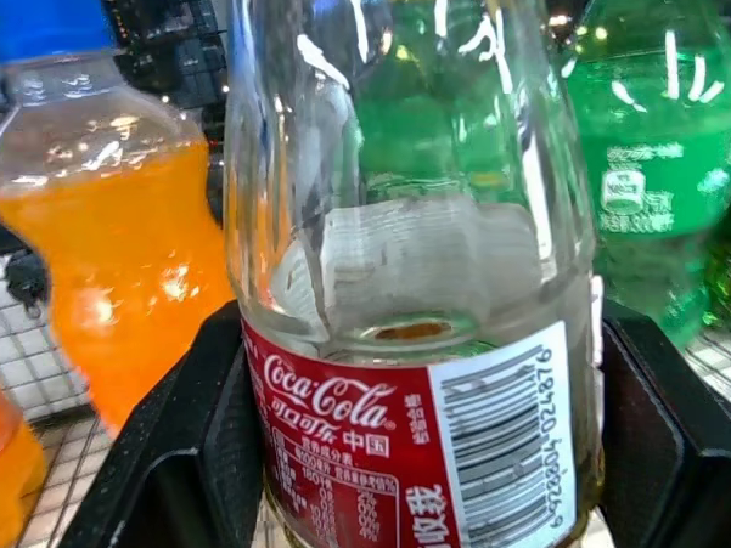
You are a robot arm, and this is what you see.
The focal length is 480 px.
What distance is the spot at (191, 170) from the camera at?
around 13.4 centimeters
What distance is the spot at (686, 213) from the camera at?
around 14.3 centimeters
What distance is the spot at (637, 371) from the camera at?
around 6.4 centimeters
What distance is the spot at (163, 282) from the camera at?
around 13.1 centimeters
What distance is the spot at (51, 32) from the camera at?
around 11.5 centimeters
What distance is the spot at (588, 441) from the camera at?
around 6.5 centimeters
